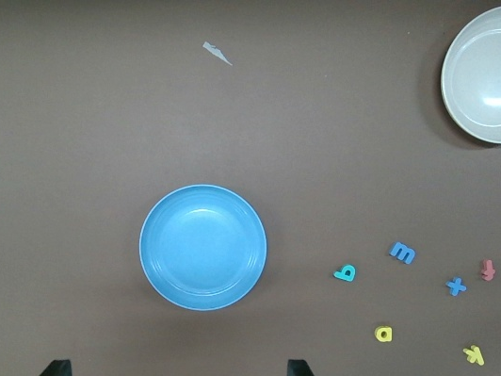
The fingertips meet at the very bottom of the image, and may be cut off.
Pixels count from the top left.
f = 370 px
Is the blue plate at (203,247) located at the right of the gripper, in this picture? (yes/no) yes
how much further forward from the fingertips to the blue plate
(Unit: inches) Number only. 16.7
